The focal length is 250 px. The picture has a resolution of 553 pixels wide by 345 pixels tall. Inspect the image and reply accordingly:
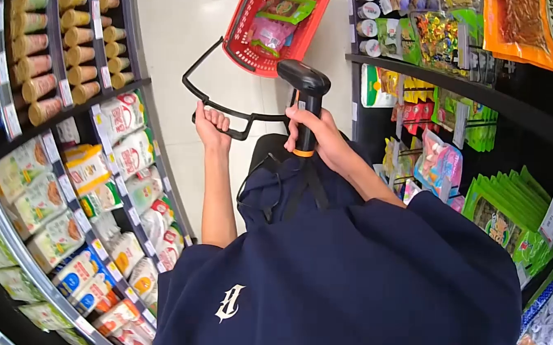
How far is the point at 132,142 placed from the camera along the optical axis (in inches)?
45.14

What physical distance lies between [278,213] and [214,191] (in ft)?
0.478

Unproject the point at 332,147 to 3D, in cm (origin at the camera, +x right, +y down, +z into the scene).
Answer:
(9.0, -3.9, 39.8)

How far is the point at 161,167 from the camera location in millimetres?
1422

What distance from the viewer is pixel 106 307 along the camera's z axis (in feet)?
2.741

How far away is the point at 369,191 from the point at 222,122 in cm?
37.2

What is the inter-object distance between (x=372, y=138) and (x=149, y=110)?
1.351 metres

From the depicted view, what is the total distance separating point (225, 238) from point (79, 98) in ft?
2.846

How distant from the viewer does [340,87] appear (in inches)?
49.75

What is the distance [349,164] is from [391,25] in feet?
2.502

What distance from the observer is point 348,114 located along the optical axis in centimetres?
128.2

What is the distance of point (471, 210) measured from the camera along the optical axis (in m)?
0.460

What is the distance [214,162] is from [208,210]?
0.340 feet

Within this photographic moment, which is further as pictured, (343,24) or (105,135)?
(343,24)

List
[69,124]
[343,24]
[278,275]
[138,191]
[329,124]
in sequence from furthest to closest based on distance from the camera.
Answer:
[138,191]
[343,24]
[69,124]
[329,124]
[278,275]

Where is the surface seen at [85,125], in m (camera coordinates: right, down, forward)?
(-0.797, -0.194, 0.825)

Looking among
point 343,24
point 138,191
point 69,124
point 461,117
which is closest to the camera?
point 461,117

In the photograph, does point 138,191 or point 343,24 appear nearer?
point 343,24

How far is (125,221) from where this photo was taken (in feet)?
3.531

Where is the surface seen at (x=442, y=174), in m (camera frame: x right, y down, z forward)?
(0.479, 0.008, 0.618)

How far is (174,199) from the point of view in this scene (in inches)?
60.61

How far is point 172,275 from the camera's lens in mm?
390
